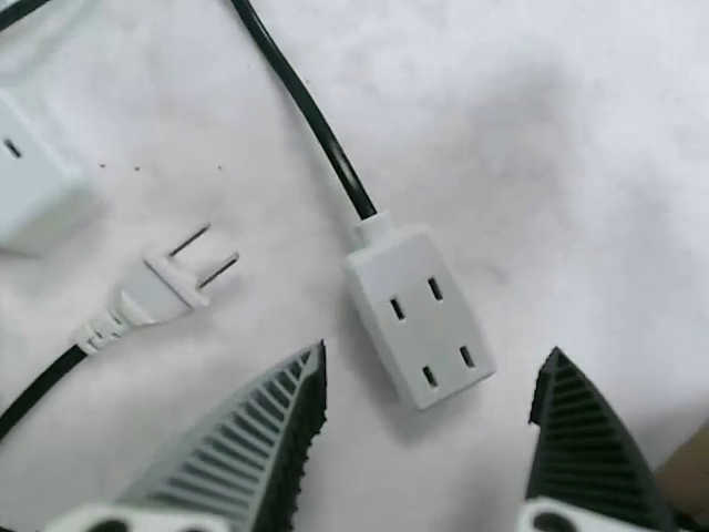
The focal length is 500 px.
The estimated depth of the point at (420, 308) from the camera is 0.145 m.
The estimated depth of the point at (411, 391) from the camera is 0.144 m.
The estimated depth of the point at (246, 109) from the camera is 0.156 m.
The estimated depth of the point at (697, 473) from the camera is 0.149 m.
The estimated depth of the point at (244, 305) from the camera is 0.154 m.
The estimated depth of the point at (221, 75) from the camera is 0.156 m.
